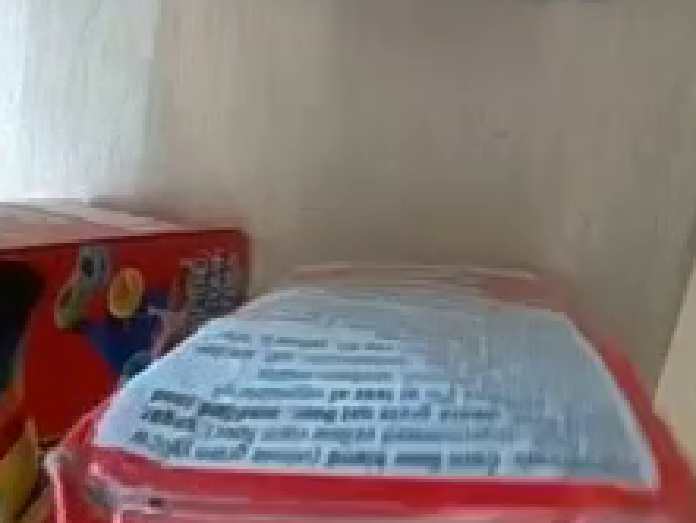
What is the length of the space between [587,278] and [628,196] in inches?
0.57

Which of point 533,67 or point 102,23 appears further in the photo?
point 102,23

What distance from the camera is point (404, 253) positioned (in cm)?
18.2

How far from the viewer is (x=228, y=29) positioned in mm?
194

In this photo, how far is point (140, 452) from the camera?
0.065 meters

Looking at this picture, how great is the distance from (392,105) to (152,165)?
52 mm

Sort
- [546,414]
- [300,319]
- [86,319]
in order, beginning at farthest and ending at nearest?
[86,319] > [300,319] > [546,414]

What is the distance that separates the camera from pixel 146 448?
66mm

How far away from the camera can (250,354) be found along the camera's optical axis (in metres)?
0.090

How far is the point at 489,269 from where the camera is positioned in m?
0.173

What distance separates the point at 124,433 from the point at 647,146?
0.117 m

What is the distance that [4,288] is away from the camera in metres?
0.140

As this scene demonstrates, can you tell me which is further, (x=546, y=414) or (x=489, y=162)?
(x=489, y=162)

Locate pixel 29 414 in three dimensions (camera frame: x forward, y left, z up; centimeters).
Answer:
(14.8, 4.7, -2.3)

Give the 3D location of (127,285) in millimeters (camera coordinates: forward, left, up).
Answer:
(164, 36, -4)

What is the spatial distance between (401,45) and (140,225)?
0.054 m

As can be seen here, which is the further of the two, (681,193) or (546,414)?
(681,193)

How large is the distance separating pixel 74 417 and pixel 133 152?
0.067 m

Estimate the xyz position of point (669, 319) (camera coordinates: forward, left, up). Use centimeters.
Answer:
(16.6, -5.1, -1.0)

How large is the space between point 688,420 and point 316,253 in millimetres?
166

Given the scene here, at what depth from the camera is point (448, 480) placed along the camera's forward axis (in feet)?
0.204

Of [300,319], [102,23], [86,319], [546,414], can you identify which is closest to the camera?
[546,414]

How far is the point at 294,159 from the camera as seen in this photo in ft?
0.624
